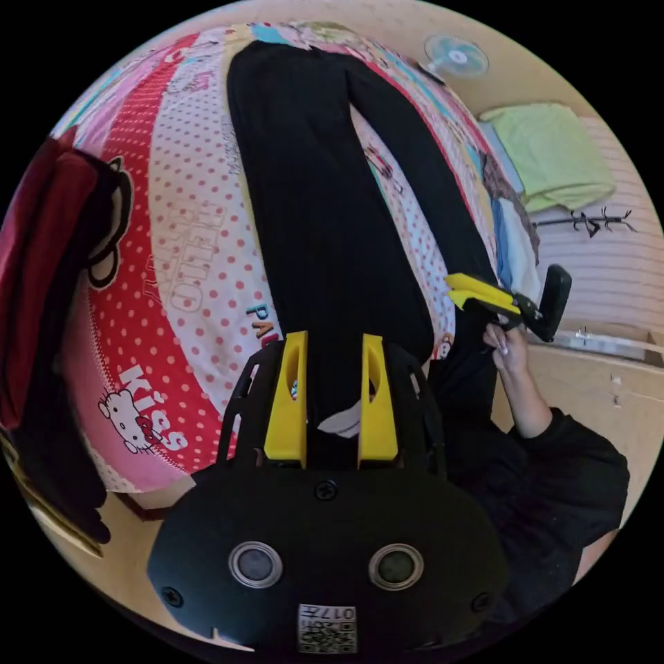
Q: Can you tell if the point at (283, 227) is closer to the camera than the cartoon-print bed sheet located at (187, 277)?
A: No.
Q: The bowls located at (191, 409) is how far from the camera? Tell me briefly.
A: I don't see any bowls in this image.
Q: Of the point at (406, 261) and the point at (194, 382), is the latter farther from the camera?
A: No.
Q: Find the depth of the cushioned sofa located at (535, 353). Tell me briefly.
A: This photo doesn't show any cushioned sofa.
